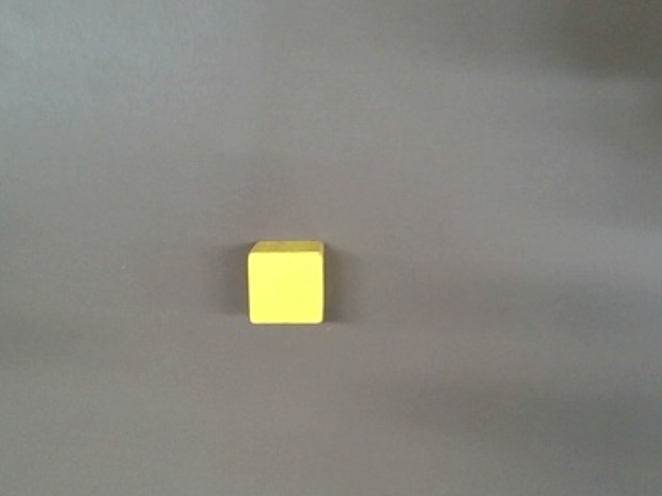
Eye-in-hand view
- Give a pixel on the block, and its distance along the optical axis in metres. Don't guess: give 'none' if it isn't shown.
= (286, 282), 0.439 m
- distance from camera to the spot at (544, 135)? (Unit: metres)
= 0.469
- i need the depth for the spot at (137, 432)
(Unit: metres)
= 0.515
